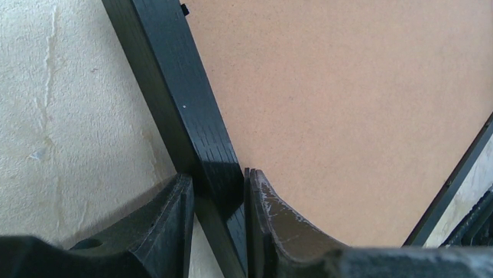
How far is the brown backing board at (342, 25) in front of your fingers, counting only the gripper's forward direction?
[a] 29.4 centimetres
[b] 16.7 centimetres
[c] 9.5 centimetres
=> c
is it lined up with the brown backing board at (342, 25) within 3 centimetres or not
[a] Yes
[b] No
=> b
